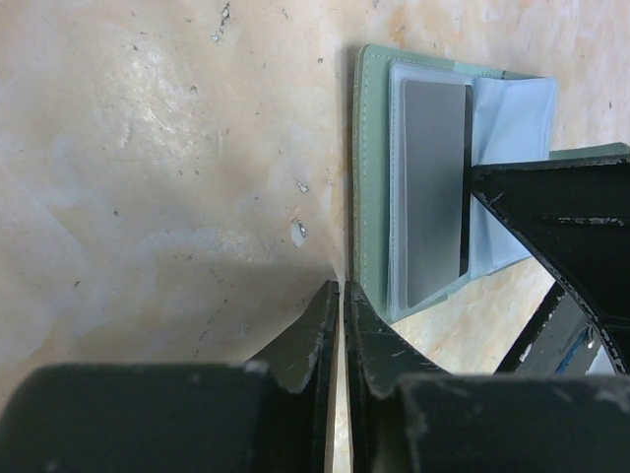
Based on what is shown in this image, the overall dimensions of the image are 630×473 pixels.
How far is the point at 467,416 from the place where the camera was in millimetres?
30

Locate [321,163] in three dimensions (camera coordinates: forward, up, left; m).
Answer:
(0.142, 0.024, -0.002)

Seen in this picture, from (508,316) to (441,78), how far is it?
0.16 metres

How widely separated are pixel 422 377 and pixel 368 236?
119 mm

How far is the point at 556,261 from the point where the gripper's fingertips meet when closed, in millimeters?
92

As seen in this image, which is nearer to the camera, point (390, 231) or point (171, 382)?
point (171, 382)

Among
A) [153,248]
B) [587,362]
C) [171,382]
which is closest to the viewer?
[171,382]

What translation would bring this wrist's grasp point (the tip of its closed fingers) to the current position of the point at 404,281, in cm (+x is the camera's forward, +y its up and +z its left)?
(1.3, 0.2, -2.5)

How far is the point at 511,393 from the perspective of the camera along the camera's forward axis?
3.1 centimetres

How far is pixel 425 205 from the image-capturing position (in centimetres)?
16.6

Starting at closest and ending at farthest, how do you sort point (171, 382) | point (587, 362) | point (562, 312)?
point (171, 382)
point (562, 312)
point (587, 362)

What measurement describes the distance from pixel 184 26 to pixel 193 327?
7.9 cm

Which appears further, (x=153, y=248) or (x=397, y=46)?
(x=397, y=46)

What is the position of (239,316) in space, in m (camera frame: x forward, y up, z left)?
(0.131, -0.024, 0.023)

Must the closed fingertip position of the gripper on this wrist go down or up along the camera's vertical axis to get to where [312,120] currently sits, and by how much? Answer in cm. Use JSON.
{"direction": "up", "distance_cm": 5.6}

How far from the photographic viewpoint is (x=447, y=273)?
0.611ft

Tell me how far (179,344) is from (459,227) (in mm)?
128

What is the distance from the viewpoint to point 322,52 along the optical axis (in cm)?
13.5

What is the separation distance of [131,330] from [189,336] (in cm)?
1.6

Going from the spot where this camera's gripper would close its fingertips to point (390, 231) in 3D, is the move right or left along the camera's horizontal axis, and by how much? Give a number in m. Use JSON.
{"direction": "right", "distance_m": 0.019}

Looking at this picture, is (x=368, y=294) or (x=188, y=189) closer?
(x=188, y=189)

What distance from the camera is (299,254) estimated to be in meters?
0.14

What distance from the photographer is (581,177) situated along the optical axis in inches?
6.33

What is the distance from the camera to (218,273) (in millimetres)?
124

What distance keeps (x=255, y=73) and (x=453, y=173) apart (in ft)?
0.32

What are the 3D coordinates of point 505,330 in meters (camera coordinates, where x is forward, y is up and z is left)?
(0.259, -0.059, -0.119)

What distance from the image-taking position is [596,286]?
15.7cm
